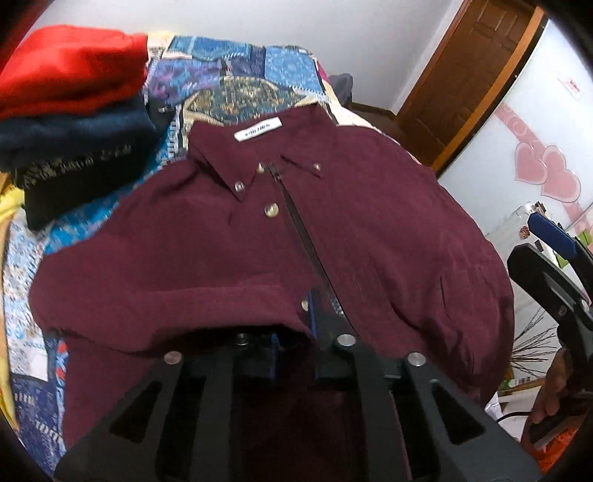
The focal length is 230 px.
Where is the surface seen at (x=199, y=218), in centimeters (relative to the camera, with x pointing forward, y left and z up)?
(18.3, 8.4, 1.8)

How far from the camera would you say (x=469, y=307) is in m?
0.144

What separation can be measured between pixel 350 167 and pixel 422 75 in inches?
84.44

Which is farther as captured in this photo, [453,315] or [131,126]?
[131,126]

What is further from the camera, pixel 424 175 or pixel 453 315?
pixel 424 175

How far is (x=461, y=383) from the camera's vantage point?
10.7cm

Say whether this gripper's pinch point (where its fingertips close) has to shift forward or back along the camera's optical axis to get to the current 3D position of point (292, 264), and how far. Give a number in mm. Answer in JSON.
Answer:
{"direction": "forward", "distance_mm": 38}

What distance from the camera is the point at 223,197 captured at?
0.210m

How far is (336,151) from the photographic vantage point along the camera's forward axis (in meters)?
0.265

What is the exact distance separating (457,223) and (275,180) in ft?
0.751

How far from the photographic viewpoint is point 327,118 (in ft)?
0.925

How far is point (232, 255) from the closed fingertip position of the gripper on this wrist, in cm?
6.3

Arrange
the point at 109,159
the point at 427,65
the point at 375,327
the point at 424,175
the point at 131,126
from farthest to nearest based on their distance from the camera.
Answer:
the point at 427,65 → the point at 424,175 → the point at 109,159 → the point at 131,126 → the point at 375,327

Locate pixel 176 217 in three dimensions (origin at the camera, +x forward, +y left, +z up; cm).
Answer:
(18.6, 11.1, 2.0)

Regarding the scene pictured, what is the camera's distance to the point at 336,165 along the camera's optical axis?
0.252 m

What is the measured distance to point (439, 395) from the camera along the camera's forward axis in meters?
0.048

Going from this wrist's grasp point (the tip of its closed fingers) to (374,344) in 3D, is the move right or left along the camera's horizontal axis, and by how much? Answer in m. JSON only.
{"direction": "right", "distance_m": 0.050}

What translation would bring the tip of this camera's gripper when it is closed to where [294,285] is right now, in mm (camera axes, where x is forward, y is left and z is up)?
(28, 2, 2)

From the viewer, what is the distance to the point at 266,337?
85mm

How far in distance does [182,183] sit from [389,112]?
238.8 centimetres

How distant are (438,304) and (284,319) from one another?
0.126m

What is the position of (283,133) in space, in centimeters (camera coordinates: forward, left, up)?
(26.7, 1.8, 13.4)

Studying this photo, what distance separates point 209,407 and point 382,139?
35.9 cm

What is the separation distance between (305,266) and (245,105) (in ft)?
0.868

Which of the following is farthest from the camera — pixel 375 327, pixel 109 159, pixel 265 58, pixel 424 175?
pixel 265 58

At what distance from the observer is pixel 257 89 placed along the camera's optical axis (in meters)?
0.306

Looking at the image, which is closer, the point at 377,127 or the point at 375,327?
the point at 375,327
